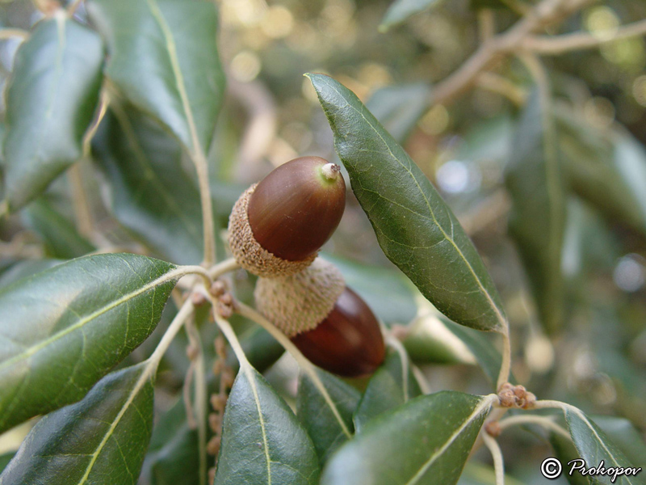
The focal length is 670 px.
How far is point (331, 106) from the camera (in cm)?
9.8
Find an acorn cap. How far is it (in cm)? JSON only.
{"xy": [253, 248], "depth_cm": 10.9}
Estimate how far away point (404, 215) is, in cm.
10.2
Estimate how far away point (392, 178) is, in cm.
10.1
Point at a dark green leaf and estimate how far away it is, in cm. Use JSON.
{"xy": [409, 212], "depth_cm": 10.3}
